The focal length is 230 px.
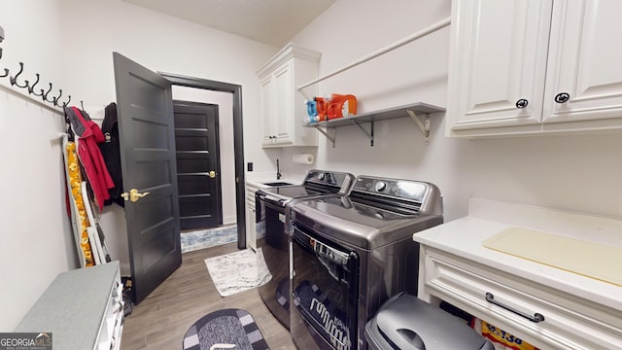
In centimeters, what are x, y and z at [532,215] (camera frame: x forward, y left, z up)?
(109, -106, -19)

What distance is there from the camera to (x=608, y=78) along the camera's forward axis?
0.71 metres

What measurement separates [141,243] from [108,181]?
64cm

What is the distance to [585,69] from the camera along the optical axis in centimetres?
75

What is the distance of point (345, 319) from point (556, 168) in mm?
1199

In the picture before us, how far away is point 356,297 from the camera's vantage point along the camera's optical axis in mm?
1027

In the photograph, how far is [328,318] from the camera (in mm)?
1198

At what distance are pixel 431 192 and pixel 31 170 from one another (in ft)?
7.66

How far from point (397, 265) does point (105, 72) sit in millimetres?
3063

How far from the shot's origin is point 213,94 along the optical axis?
12.5 feet

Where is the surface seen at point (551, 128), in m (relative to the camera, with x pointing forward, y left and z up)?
(0.84, -0.89, 0.17)

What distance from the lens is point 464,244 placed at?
92 cm

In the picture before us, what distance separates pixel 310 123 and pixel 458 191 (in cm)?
127

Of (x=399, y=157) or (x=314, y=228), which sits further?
(x=399, y=157)

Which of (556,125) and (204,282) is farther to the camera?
(204,282)

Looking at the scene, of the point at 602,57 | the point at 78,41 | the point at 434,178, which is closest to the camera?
the point at 602,57

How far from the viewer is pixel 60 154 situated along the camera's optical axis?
1773 millimetres

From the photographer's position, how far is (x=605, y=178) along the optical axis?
3.06 ft

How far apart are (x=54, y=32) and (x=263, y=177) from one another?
2.29 metres

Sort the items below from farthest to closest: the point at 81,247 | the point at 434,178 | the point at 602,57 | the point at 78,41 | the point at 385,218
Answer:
the point at 78,41 → the point at 81,247 → the point at 434,178 → the point at 385,218 → the point at 602,57

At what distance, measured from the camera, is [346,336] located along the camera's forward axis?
108 centimetres

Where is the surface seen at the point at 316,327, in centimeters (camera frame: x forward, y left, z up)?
(128, -3, -86)

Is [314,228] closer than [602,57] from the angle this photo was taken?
No
